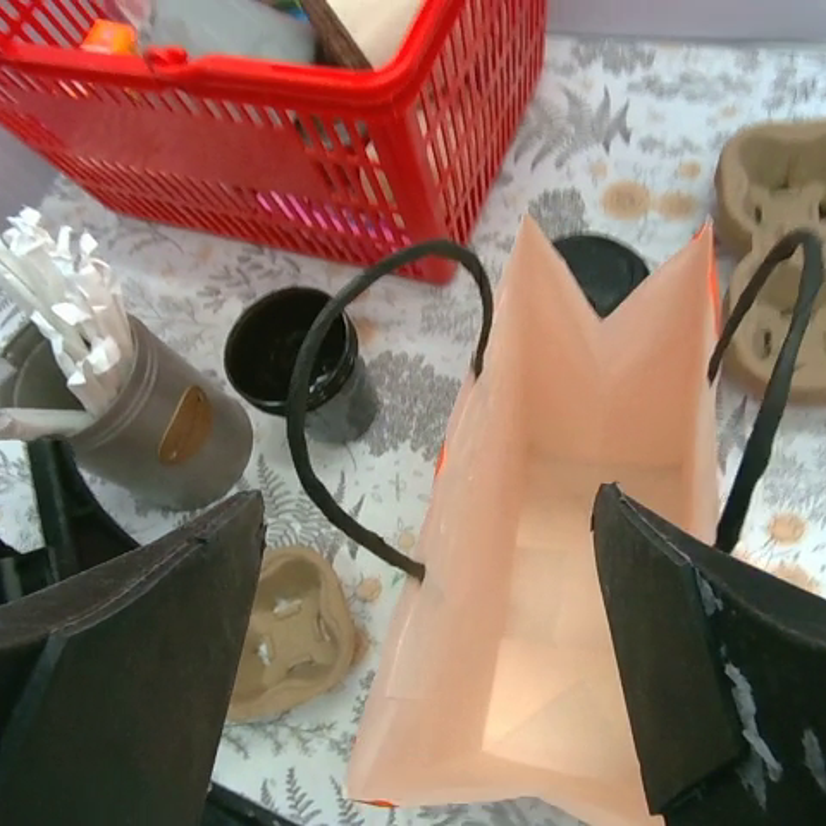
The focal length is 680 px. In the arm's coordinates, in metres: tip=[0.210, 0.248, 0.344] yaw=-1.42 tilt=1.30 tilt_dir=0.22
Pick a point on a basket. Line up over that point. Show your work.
Basket: at (336, 164)
Spot straight below the gripper: (549, 648)
Offset right in the image ≈ -0.104 m
Offset up in the image ≈ 0.282 m
Image right, in the arm's axes = (cos(yaw), sin(yaw)) = (cos(-1.42), sin(-1.42)) = (0.150, -0.989)
Image up, in the arm's axes = (-sin(yaw), cos(yaw)) = (0.989, 0.150)
Move = offset right · image right + offset up · image up = -0.104 · (0.150, -0.989) + 0.282 · (0.989, 0.150) = (0.263, 0.145) m
New position = tip + move = (0.210, 0.248) + (0.263, 0.145) = (0.473, 0.393) m
Distance to move = √(0.263² + 0.145²) = 0.300 m
Lined up before the move (within 0.02 m)? 0.300 ≥ 0.02, so no
